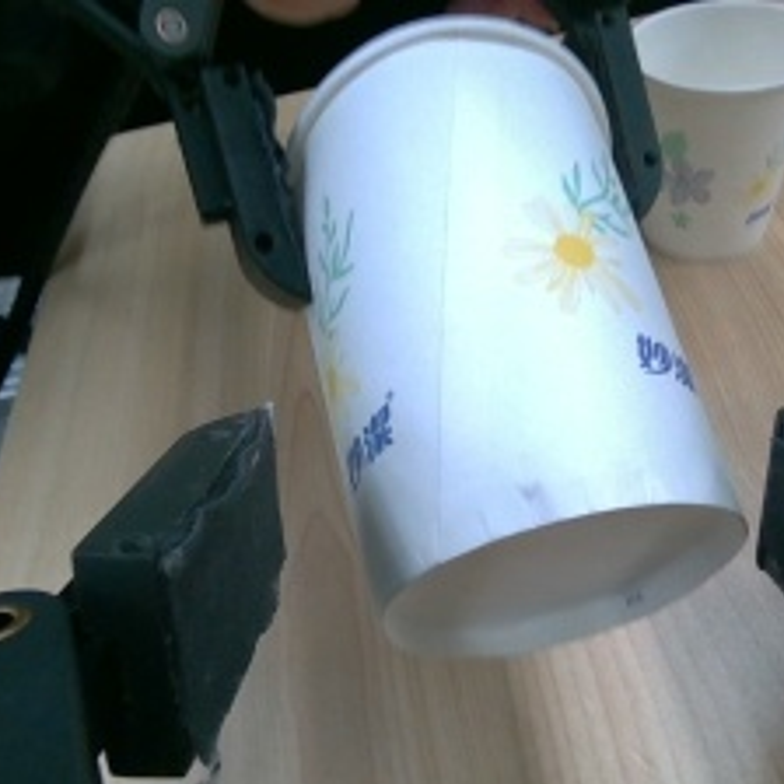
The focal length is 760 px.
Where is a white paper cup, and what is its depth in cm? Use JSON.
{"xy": [540, 498], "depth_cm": 9.2}
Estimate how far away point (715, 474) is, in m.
0.103
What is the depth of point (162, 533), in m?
0.068
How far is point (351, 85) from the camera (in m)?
0.125
